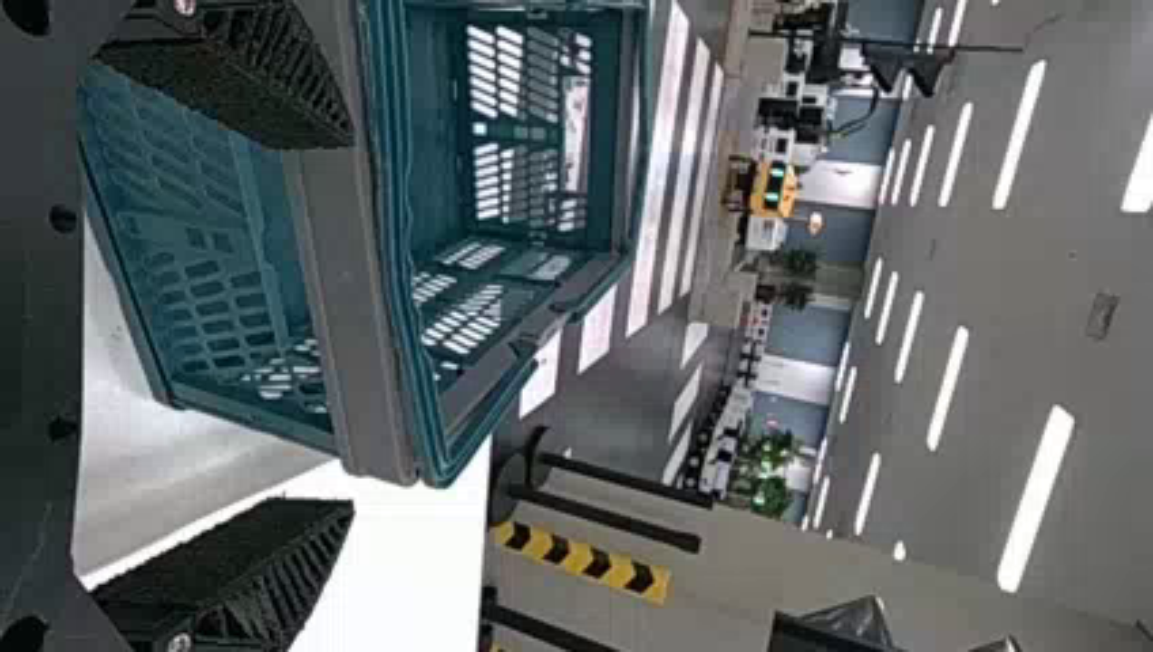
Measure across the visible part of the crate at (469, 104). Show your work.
True span: about 33.9 cm
Edges: (100, 238), (630, 245)
Apparent span = sqrt((630 - 100)^2 + (245 - 238)^2) = 530 px
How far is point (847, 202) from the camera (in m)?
12.623
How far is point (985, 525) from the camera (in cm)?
418.1
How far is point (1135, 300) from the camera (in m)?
2.976
